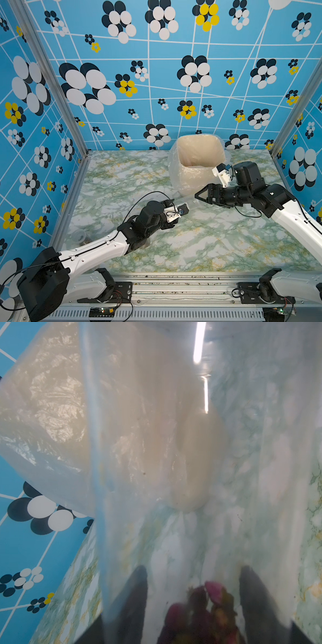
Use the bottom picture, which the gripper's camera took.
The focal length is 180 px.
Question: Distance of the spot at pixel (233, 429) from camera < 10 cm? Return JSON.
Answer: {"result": false}

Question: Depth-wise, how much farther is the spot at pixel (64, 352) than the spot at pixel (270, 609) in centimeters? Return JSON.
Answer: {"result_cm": 7.3}

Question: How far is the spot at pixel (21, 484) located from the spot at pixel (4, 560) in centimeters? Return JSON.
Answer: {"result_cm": 17.2}

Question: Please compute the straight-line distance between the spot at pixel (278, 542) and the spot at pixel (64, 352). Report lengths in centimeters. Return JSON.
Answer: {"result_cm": 27.3}

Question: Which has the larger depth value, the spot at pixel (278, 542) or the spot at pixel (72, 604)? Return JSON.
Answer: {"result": "spot at pixel (72, 604)"}

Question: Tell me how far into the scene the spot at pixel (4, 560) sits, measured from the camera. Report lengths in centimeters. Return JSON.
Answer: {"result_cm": 50.4}

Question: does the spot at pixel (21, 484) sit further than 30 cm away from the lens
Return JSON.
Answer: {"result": true}

